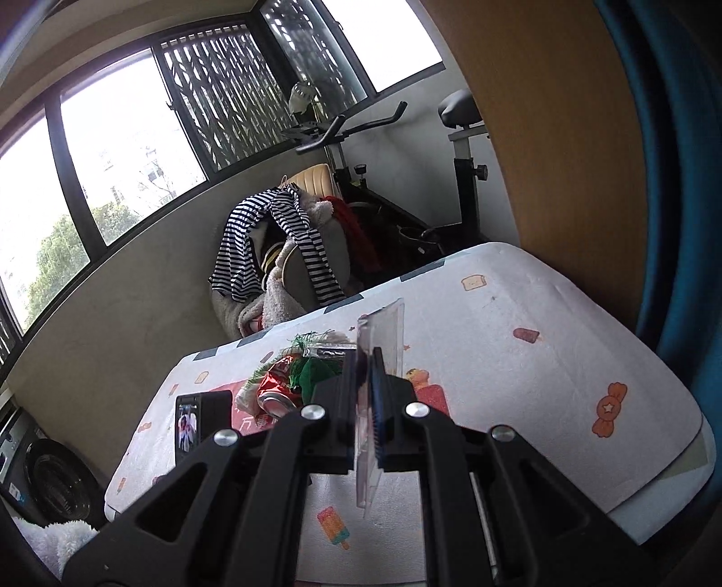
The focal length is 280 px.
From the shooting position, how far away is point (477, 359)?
0.30 meters

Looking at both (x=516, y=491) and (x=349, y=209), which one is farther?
(x=349, y=209)

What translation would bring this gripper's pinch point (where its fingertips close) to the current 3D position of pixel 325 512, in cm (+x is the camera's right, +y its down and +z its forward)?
(-3.7, 18.6, 8.1)

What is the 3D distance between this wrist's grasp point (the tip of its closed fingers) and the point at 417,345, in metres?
0.27

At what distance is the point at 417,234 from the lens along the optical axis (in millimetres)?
909

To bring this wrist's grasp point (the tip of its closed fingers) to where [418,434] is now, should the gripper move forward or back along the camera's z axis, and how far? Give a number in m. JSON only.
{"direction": "back", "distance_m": 0.060}

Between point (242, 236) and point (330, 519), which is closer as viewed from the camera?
point (330, 519)

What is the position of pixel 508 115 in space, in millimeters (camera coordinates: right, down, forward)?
(248, -294, 352)

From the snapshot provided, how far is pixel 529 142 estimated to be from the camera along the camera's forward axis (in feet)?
1.17

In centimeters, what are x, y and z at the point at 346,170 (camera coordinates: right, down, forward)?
(-6.4, -52.0, 114.0)

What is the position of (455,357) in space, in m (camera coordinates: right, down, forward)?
(0.117, 0.084, 0.325)

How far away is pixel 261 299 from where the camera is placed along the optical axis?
3.086ft

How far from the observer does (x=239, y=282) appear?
0.97 metres

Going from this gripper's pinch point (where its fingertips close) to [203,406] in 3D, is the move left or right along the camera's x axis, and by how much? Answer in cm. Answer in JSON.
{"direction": "left", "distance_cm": 12.0}

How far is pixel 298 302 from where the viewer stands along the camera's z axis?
788 mm

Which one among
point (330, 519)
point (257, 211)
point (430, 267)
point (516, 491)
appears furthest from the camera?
point (257, 211)

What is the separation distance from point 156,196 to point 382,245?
118.3 centimetres

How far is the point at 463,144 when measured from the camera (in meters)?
0.74

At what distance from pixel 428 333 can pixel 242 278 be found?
79.7cm

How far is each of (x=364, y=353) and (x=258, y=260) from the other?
88.6 cm

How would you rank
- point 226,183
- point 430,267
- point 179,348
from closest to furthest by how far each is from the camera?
point 430,267, point 179,348, point 226,183

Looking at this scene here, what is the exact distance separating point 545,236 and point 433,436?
51.8 centimetres

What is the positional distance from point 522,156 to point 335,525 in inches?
22.83

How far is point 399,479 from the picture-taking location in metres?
0.22

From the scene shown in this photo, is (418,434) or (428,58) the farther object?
(428,58)

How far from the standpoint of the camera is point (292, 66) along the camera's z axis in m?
1.39

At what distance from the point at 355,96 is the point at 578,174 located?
149.5 centimetres
